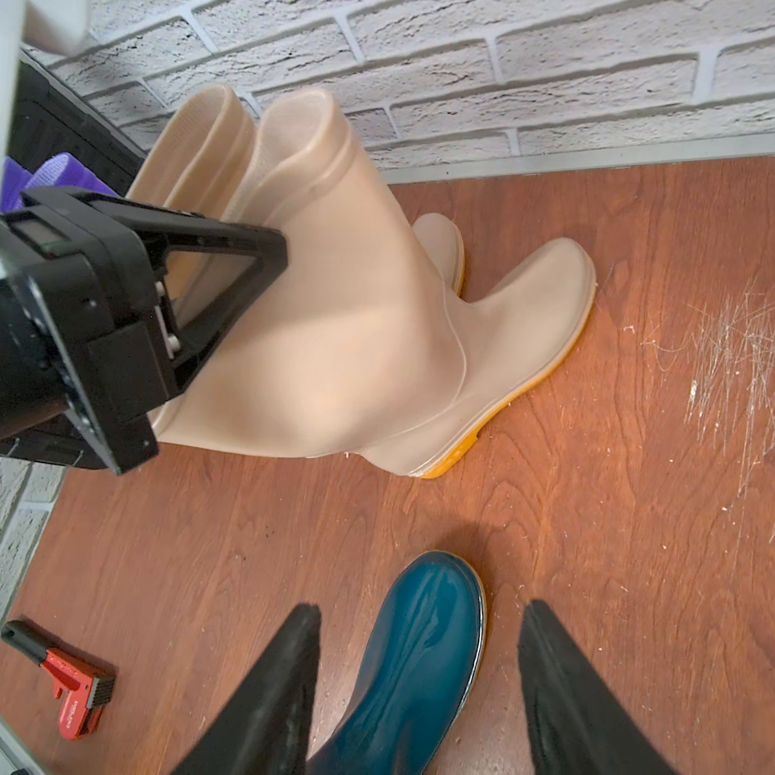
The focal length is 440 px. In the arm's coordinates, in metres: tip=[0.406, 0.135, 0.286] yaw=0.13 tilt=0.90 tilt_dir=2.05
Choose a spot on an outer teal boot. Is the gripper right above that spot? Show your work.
Outer teal boot: at (423, 650)
Where the gripper would land: (566, 579)
Error right in the image ≈ -0.101 m
Error up in the image ≈ -0.045 m
Image right, in the arm's axes = (cos(yaw), sin(yaw)) = (cos(0.13), sin(0.13)) = (0.992, 0.130)
Image up, in the arm's axes = (-sin(yaw), cos(yaw)) = (-0.130, 0.992)
Move = error right · image right + error up · image up = -0.101 · (0.992, 0.130) + (-0.045) · (-0.130, 0.992) = (-0.094, -0.058) m
New position = tip + move = (0.406, 0.135) + (-0.094, -0.058) = (0.312, 0.077) m
Length of the move = √((-0.094)² + (-0.058)²) = 0.110 m
Lined up (within 0.02 m)? 0.110 ≥ 0.02, so no
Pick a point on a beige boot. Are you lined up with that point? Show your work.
Beige boot: at (359, 361)
Where the gripper would land: (566, 579)
Error right in the image ≈ -0.078 m
Error up in the image ≈ 0.107 m
Image right, in the arm's axes = (cos(yaw), sin(yaw)) = (cos(0.13), sin(0.13)) = (0.992, 0.130)
Image up, in the arm's axes = (-sin(yaw), cos(yaw)) = (-0.130, 0.992)
Move = error right · image right + error up · image up = -0.078 · (0.992, 0.130) + 0.107 · (-0.130, 0.992) = (-0.091, 0.096) m
New position = tip + move = (0.406, 0.135) + (-0.091, 0.096) = (0.315, 0.231) m
Length of the move = √((-0.091)² + 0.096²) = 0.132 m
Lined up (within 0.02 m)? 0.132 ≥ 0.02, so no
